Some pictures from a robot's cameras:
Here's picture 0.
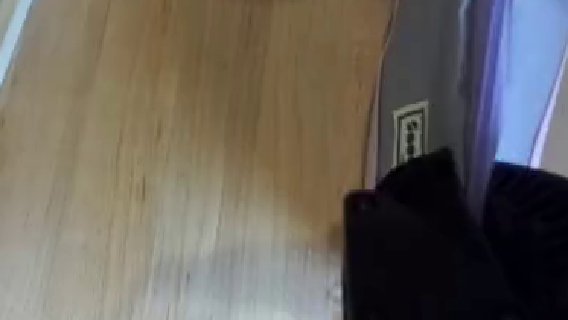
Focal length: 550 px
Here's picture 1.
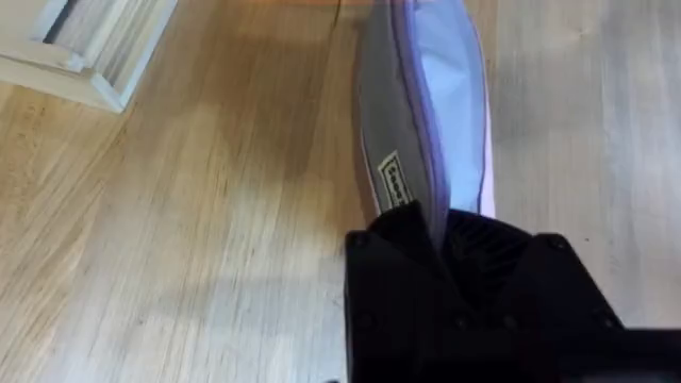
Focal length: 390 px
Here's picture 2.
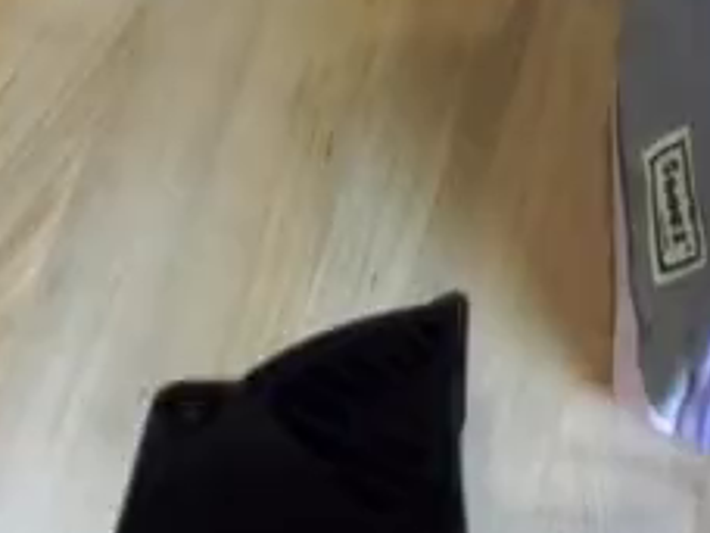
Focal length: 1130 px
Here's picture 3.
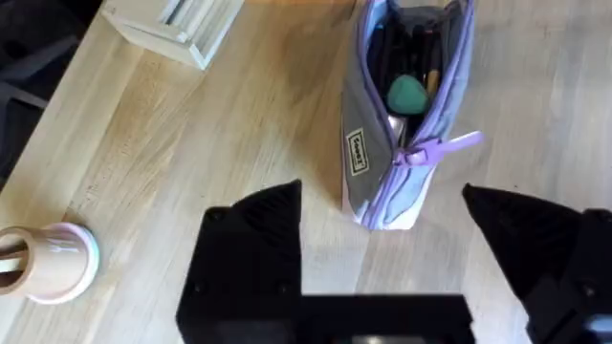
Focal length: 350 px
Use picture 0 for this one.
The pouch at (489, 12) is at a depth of 0.16 metres.
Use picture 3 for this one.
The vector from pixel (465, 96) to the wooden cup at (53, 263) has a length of 0.44 metres.
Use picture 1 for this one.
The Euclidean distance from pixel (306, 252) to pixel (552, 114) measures 0.23 metres.
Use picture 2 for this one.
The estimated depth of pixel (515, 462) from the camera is 0.35 metres.
